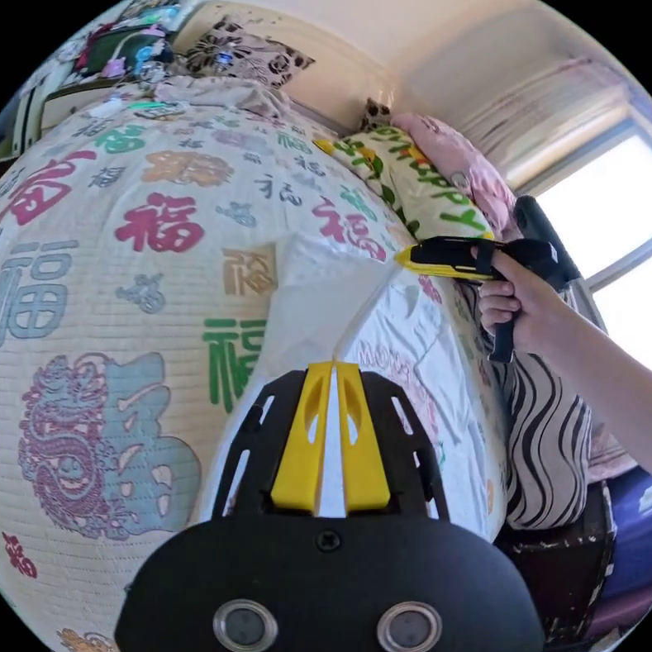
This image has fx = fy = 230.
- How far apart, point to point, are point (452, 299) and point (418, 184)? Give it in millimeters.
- approx. 525 millimeters
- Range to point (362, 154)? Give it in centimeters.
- approx. 93.3 centimeters
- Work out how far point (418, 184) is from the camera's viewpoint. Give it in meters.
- approx. 0.870 meters
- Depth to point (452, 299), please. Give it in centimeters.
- approx. 80.5 centimeters
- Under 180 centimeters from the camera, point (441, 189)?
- yes
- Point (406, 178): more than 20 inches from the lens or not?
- yes
